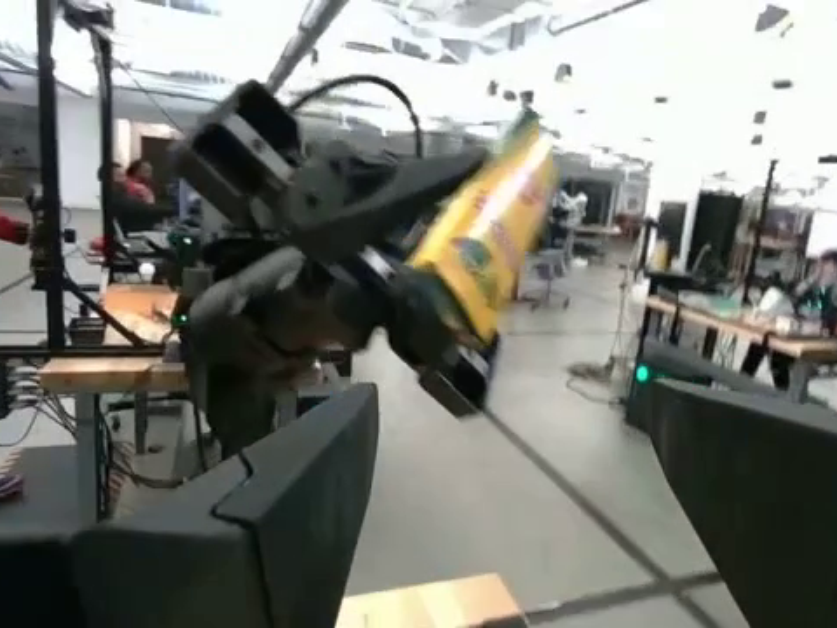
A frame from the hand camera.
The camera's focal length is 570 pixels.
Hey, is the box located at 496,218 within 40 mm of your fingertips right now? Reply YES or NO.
NO
